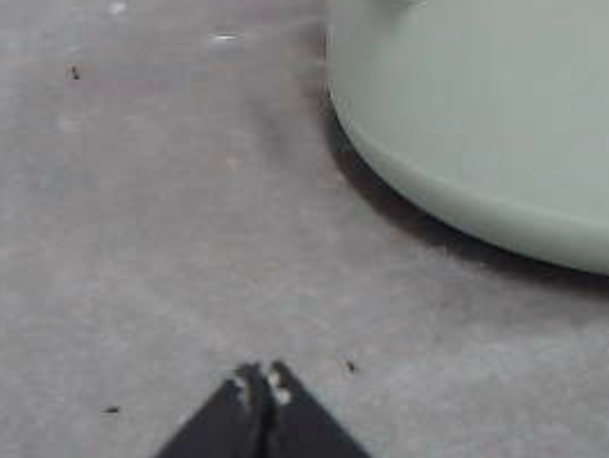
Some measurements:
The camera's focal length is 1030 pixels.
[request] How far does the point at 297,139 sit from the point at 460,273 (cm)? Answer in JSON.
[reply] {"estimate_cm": 11.5}
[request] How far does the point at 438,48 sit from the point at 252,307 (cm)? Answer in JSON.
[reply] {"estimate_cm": 10.7}
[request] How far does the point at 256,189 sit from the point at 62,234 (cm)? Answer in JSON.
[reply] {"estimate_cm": 7.9}
